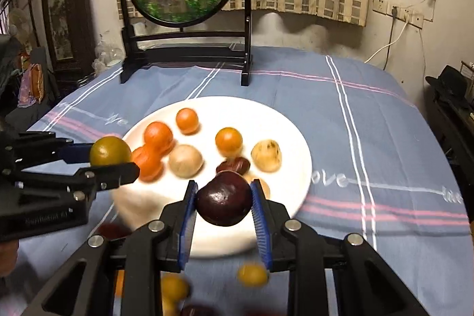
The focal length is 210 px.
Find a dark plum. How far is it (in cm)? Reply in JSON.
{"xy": [223, 199], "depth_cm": 10.2}
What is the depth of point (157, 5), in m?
0.447
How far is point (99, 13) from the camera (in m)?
1.195
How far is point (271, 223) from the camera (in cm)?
8.1
